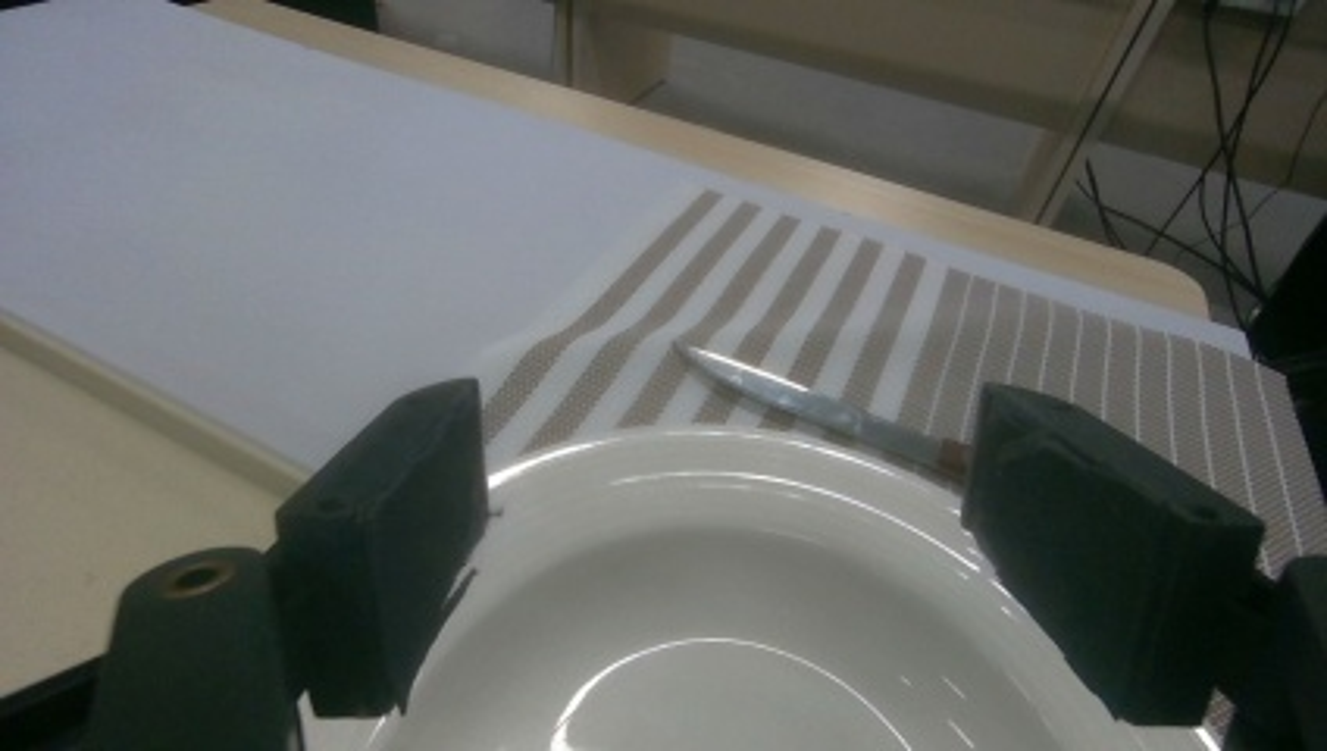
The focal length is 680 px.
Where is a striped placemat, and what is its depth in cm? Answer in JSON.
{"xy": [752, 283], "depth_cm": 32.2}
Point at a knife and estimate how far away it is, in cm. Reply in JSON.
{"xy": [937, 455], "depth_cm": 25.1}
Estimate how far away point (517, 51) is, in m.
2.181
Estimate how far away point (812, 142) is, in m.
2.005
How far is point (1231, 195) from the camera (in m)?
1.336
